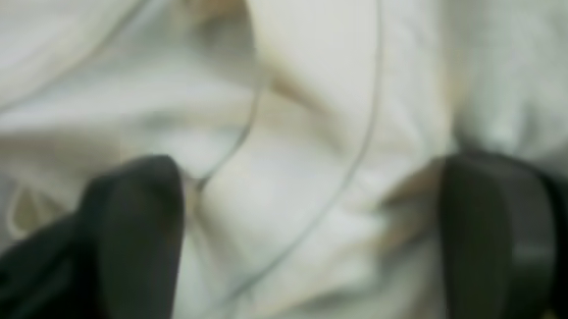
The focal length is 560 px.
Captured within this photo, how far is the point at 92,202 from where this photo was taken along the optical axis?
0.087 meters

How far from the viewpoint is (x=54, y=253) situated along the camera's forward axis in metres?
0.082

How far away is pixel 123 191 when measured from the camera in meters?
0.091

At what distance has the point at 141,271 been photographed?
9.4cm

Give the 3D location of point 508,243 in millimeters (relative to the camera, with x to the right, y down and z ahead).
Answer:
(32, 12, 76)

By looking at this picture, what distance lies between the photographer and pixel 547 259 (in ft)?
0.242

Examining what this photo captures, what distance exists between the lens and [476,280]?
8.6cm

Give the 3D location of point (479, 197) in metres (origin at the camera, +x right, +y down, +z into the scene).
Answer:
(0.032, 0.006, 0.088)

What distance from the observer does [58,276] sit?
0.079m

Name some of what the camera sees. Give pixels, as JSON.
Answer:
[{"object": "T-shirt", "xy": [510, 46]}]

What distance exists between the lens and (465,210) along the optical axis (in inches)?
3.70
